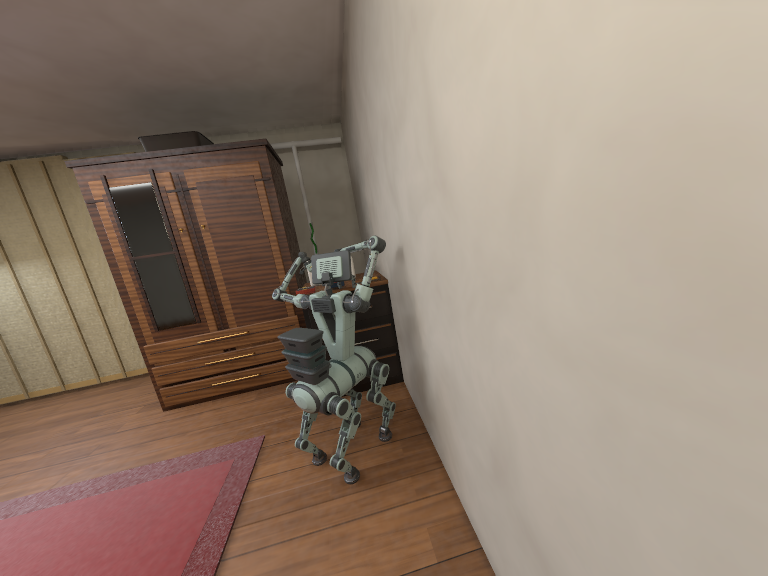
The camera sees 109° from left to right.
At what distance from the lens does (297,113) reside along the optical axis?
10.532 feet

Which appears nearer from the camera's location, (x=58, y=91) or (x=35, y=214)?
(x=58, y=91)

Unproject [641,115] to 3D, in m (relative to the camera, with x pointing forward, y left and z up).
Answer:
(0.297, -0.281, 0.188)

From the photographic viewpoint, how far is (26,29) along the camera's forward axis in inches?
63.83

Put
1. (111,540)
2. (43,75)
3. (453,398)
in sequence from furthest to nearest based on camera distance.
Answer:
(43,75)
(111,540)
(453,398)

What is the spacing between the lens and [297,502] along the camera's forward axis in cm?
147.9

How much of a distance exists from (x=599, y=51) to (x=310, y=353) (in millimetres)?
1390

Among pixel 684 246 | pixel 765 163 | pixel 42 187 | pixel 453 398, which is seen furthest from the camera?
pixel 42 187

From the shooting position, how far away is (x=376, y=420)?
6.627 ft

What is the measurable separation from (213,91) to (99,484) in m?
3.226

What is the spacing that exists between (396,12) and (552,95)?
0.879 m

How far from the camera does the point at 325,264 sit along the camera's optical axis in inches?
65.60

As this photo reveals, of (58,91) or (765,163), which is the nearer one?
(765,163)

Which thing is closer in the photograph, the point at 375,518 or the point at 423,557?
the point at 423,557

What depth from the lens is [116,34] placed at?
175.6 cm

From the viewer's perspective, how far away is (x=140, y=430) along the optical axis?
239.2cm

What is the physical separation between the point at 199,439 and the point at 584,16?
2907mm

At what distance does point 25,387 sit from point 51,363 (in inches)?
17.82

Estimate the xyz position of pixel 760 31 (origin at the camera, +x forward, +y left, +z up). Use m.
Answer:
(0.211, -0.291, 0.199)

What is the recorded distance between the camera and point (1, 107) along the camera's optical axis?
2261 millimetres

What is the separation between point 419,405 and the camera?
6.366ft

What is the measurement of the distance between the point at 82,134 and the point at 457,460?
458.5 centimetres

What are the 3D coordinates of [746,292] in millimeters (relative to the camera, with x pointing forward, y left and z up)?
(245, -326, -4)
